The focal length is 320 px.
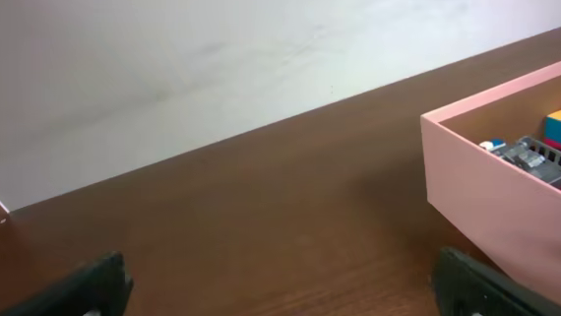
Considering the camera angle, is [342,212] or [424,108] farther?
[424,108]

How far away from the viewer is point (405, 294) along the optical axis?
0.834 feet

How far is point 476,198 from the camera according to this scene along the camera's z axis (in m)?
0.25

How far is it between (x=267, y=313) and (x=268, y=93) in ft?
1.34

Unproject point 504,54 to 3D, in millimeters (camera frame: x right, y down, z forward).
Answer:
(409, -189, 571)

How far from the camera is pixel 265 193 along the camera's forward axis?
0.43 metres

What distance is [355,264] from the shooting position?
0.962 feet

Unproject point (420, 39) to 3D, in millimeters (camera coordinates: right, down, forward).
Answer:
(259, -218, 580)

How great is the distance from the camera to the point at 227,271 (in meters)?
0.34

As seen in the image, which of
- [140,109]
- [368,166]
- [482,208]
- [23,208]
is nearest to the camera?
[482,208]

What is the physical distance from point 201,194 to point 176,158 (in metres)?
0.17

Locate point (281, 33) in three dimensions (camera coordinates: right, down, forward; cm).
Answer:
(0.3, -21.4, 54.9)

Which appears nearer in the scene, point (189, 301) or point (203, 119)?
point (189, 301)

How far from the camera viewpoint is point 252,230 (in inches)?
14.88

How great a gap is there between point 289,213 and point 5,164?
0.58 metres

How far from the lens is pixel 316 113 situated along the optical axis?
1.973 ft

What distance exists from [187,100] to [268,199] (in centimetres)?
27.5

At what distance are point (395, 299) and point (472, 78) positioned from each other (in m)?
0.44

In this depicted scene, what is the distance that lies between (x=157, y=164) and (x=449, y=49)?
600mm

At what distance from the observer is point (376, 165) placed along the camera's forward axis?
41.1 centimetres

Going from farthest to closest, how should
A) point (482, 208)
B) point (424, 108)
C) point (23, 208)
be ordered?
point (23, 208), point (424, 108), point (482, 208)

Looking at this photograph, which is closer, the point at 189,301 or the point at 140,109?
the point at 189,301

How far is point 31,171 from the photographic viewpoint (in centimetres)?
61.6
